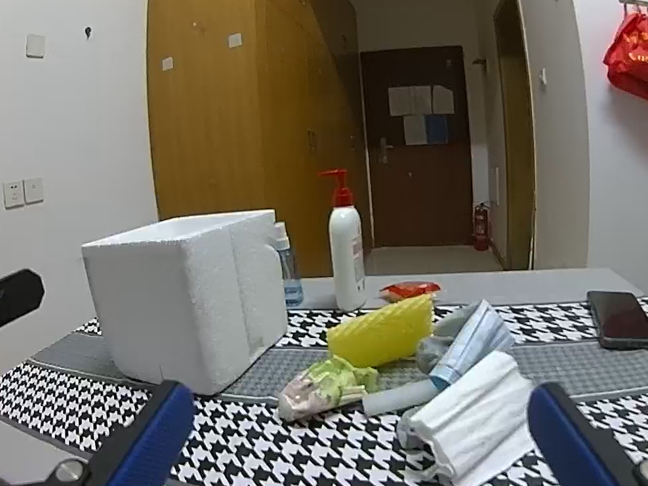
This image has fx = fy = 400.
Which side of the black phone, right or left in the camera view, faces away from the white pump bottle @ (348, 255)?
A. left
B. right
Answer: B. right
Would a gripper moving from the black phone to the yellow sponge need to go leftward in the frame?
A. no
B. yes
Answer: B. yes
